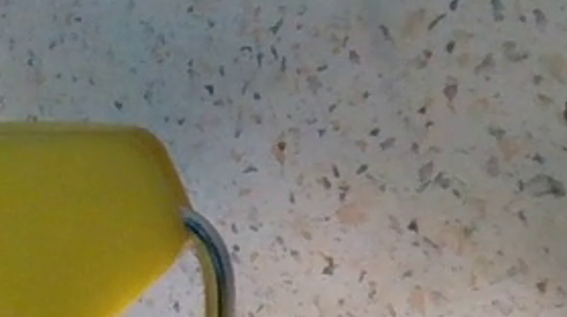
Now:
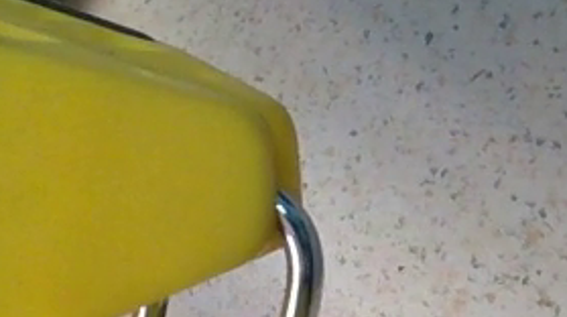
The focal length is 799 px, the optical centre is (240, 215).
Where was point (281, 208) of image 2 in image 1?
moved
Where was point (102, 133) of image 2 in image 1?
moved
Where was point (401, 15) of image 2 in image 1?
out of view
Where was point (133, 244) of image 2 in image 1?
moved
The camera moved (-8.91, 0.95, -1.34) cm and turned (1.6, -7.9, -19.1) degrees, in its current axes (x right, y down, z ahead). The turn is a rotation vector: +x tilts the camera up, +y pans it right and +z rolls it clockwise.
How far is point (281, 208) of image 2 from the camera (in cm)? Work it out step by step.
Same point in image 1: it moved, so can't triangulate
Estimated depth ≈ 7.8 cm
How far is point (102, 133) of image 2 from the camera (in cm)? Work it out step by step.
Same point in image 1: it moved, so can't triangulate
Estimated depth ≈ 7.1 cm
